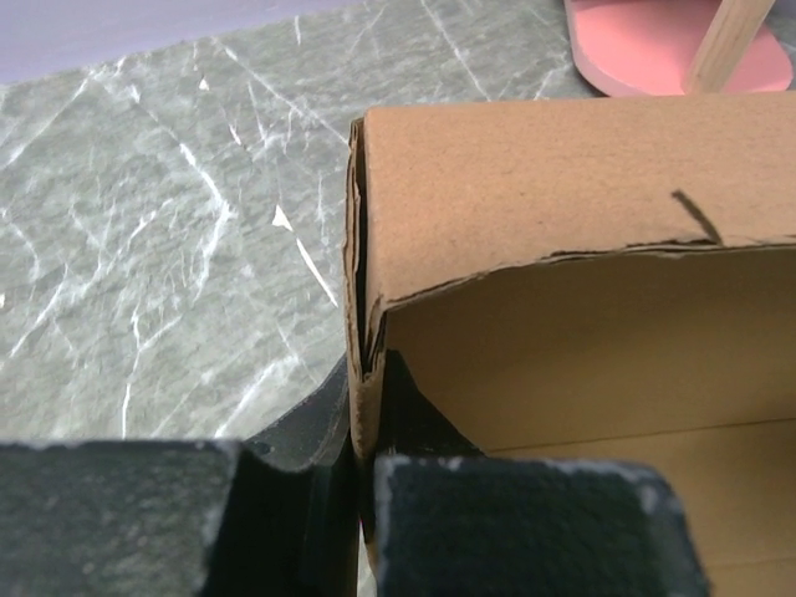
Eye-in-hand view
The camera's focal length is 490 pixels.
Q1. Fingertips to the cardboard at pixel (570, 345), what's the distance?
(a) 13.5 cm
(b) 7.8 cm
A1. b

